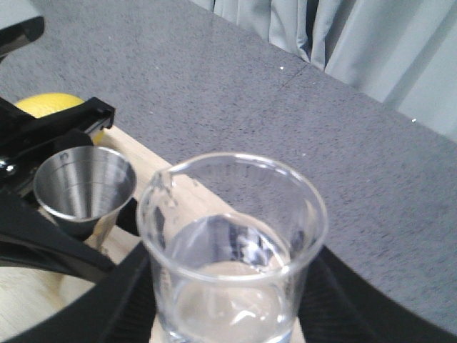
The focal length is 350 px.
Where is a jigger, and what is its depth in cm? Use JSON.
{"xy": [84, 184], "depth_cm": 18.8}
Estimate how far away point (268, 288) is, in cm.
12.5
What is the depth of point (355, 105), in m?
0.526
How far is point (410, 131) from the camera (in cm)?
51.0
